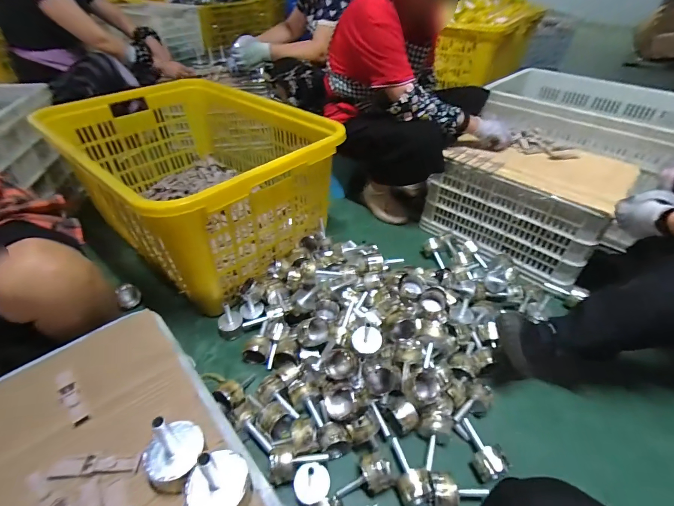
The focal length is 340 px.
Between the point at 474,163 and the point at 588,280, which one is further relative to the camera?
the point at 588,280

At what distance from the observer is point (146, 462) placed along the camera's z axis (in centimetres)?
36.8

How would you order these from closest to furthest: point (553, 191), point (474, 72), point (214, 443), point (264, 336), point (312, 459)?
1. point (214, 443)
2. point (312, 459)
3. point (264, 336)
4. point (553, 191)
5. point (474, 72)

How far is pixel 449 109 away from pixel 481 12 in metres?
1.149

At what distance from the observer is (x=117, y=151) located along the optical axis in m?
1.202

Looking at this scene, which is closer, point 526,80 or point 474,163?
point 474,163

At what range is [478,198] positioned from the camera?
107.4 cm

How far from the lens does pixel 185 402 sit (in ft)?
1.508

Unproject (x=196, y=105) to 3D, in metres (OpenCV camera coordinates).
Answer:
(-0.571, -0.599, 1.372)

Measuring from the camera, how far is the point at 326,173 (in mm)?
1080

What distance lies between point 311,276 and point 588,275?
3.309 ft

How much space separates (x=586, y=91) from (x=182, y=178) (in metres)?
1.708

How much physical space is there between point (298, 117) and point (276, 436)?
856 millimetres

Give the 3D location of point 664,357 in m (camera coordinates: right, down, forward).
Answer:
(0.769, 0.246, 0.795)

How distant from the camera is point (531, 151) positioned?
42.82 inches

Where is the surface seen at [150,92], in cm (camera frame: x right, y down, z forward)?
(-67.5, -58.2, 122.6)

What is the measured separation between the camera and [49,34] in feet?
4.180

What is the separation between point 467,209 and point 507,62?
5.622 feet

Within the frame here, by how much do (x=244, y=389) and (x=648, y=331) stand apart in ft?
3.108

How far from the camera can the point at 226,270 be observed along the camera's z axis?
2.873ft

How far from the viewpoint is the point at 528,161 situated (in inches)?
40.98

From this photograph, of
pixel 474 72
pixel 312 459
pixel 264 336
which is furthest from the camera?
pixel 474 72

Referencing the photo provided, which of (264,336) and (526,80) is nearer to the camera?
(264,336)
